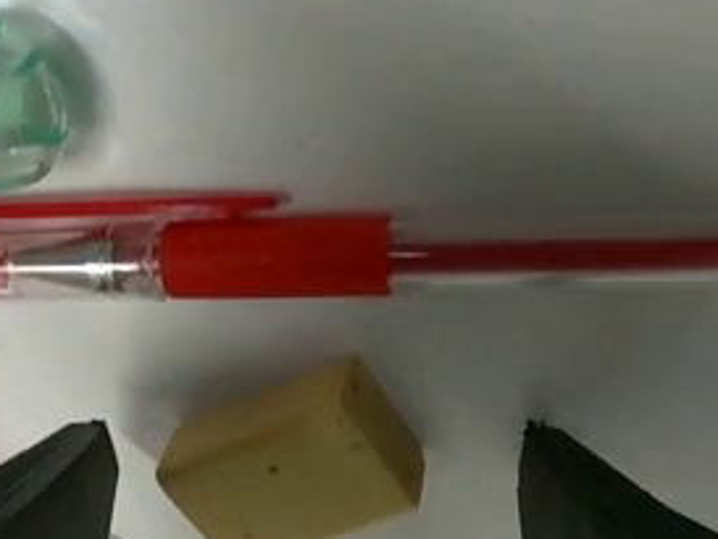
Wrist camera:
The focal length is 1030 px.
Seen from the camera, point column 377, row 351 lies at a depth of 14.4 centimetres.
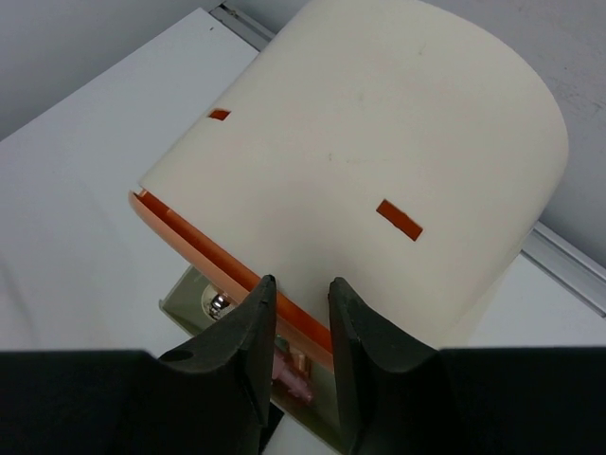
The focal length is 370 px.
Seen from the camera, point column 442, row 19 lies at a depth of 19.0 centimetres.
